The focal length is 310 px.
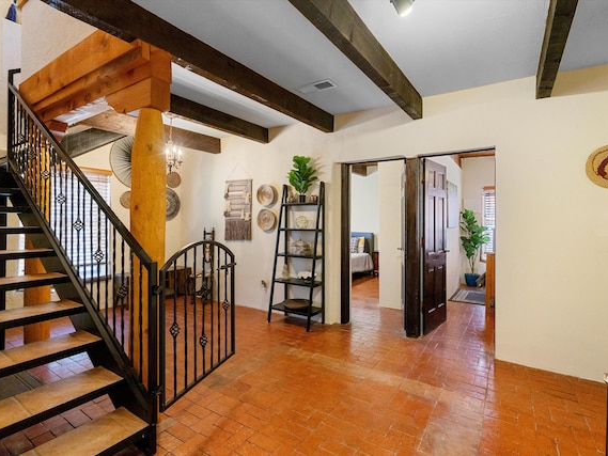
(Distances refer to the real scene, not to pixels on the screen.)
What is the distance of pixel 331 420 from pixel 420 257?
212 cm

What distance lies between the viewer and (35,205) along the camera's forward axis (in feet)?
9.05

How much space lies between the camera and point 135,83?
2.34m

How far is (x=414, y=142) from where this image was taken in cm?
353

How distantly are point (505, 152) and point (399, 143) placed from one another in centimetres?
109

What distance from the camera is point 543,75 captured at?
2370mm

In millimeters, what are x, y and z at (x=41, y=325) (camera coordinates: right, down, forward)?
(-2578, 956, 3170)

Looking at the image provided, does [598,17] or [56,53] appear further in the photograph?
[56,53]

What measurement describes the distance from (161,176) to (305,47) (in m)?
1.48

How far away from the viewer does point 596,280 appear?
263 centimetres

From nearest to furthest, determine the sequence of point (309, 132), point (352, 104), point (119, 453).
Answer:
point (119, 453) → point (352, 104) → point (309, 132)

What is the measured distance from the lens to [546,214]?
282 cm

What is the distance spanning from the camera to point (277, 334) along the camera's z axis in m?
3.77

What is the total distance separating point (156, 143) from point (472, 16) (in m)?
2.34

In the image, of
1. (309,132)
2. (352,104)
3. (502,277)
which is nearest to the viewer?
(502,277)

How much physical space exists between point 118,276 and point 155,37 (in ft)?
13.0

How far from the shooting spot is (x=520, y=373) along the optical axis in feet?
9.15

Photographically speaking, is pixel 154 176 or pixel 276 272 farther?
pixel 276 272

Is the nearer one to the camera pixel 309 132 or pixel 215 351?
pixel 215 351

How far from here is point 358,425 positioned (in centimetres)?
208

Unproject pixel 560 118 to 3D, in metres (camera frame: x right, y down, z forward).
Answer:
(2.29, -0.98, 2.75)

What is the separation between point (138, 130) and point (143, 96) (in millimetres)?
243

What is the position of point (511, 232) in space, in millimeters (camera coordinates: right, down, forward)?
(2010, 42, 2990)
